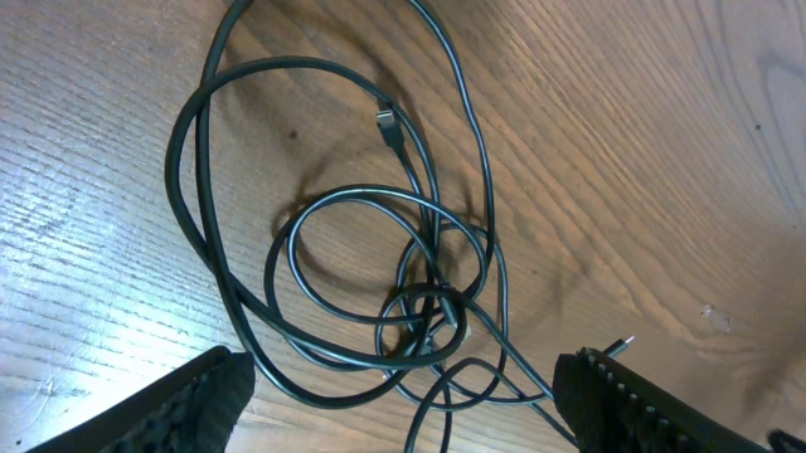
> How far off is the pale brown board at (639, 95) from the hand's fingertips?
[A] 76.4 cm
[B] 30.1 cm
[C] 48.0 cm
B
